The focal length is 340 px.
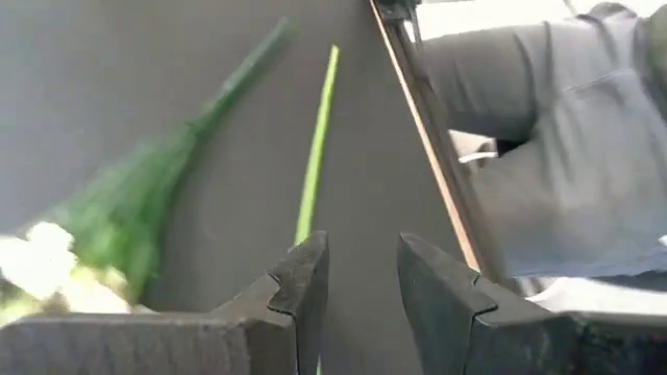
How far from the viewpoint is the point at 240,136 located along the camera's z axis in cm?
26.5

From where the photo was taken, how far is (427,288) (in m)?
0.078

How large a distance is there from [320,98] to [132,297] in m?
0.201

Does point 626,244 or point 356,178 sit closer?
point 356,178

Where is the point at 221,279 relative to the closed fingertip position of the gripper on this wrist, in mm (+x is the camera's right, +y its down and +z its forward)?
(-86, 41, 116)

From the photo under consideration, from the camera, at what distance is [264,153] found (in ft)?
0.863

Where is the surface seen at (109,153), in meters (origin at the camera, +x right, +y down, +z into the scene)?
(-0.165, -0.027, 0.245)

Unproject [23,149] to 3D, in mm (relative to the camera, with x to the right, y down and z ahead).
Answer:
(-222, -29, 238)

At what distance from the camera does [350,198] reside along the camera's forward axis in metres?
0.260

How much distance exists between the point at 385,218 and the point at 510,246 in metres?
0.291

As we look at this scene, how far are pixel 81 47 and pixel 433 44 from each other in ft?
1.615

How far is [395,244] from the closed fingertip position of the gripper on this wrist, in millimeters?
149

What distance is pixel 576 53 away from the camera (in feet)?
1.589

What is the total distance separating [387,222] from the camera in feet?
0.845

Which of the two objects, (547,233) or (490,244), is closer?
(490,244)

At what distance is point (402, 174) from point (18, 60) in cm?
31.6

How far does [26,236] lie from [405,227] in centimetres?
25.6

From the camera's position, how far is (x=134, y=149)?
0.818ft

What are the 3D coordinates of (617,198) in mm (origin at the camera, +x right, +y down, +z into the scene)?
(353, 10, 418)

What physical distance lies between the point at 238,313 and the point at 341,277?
0.606 ft

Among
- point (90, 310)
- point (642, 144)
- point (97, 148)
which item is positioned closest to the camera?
point (90, 310)

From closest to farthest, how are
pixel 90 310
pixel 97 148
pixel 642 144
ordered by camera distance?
pixel 90 310 → pixel 97 148 → pixel 642 144

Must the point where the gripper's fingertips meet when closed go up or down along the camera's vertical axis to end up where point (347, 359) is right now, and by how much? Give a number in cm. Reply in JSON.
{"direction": "down", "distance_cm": 9.1}

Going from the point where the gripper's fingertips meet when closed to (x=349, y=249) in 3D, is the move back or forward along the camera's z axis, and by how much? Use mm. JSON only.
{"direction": "forward", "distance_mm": 136}

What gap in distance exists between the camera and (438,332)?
0.073 m

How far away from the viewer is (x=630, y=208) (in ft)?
1.363

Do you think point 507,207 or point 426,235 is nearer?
point 426,235
